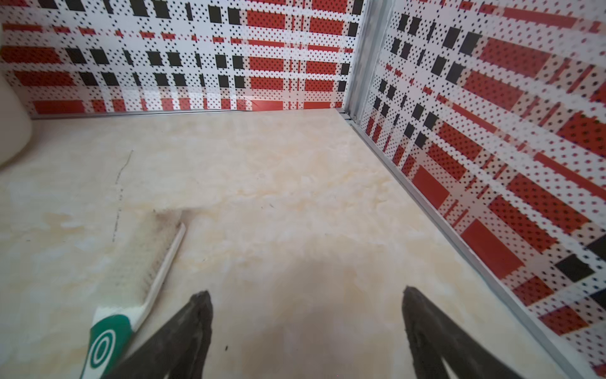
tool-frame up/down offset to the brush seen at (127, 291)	6.5 cm down
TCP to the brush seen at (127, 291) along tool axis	5.8 cm
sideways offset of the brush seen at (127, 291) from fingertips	15.0 cm to the left
